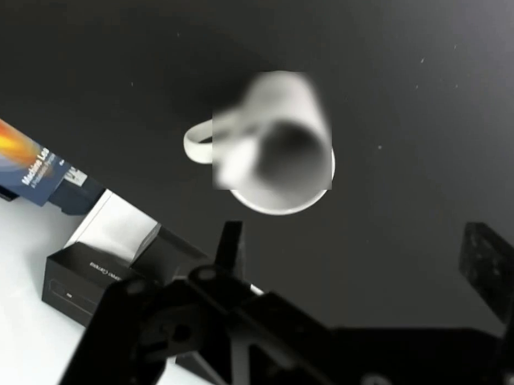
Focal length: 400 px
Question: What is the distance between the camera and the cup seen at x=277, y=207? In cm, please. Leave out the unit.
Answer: 33.0

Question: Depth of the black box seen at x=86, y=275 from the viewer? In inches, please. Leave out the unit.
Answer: 27.9

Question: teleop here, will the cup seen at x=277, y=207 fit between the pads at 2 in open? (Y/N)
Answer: N

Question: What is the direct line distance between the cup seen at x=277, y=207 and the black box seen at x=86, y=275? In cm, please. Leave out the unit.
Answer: 52.5

